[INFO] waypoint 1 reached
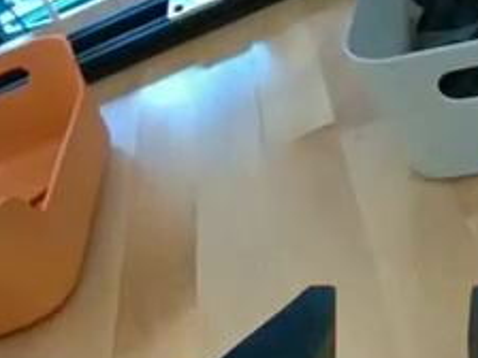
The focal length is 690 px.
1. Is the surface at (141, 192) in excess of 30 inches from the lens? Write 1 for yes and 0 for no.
0
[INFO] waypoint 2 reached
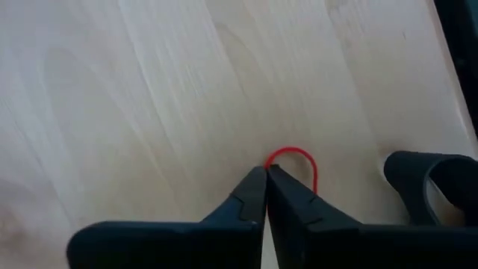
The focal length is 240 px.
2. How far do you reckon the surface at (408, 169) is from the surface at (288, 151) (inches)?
1.9
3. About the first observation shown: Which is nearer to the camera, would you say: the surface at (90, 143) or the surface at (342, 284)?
surface at (342, 284)
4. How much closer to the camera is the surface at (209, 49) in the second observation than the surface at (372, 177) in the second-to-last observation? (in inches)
10.5
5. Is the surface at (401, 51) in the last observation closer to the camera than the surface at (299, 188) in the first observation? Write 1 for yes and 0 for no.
1
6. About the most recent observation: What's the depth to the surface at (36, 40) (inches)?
3.7
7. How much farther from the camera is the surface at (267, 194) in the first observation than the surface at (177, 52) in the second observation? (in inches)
11.7
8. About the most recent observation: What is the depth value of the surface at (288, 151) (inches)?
4.1
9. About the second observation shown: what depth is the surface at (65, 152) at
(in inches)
3.9
